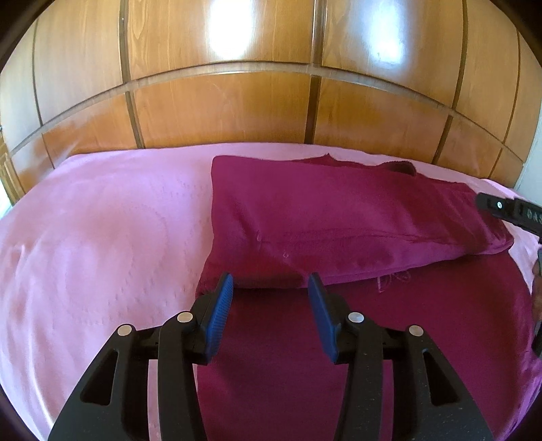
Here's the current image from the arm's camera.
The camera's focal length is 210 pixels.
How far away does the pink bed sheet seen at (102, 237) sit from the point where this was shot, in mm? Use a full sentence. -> Relative to the camera, the pink bed sheet seen at (102, 237) sits at a depth of 182 mm.
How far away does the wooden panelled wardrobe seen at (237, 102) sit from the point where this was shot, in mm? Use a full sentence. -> Relative to the camera, the wooden panelled wardrobe seen at (237, 102) sits at a depth of 351 mm.
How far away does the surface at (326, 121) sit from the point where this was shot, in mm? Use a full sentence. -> Relative to the camera, the surface at (326, 121) sits at a depth of 386 mm.
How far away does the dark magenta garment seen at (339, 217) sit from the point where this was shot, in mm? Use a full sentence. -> Relative to the camera, the dark magenta garment seen at (339, 217) sits at a depth of 159 mm.
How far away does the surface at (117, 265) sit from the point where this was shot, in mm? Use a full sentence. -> Relative to the camera, the surface at (117, 265) sits at a depth of 160 mm.
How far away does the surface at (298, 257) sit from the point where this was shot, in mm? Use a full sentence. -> Relative to the camera, the surface at (298, 257) sits at a depth of 143 mm.
